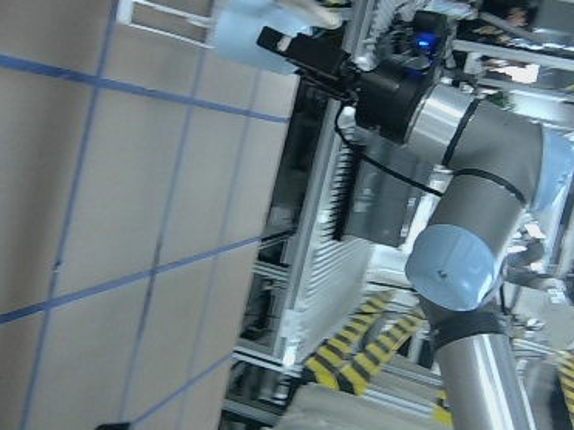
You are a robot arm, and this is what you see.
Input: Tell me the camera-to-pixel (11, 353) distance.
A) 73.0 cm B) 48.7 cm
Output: A
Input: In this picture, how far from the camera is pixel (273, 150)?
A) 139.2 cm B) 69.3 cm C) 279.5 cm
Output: A
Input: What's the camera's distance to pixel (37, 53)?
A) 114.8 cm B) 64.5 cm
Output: B
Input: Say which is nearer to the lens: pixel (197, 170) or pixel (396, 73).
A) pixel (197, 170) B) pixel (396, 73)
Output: B
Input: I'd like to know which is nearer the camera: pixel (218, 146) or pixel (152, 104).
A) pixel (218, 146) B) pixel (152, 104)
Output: B
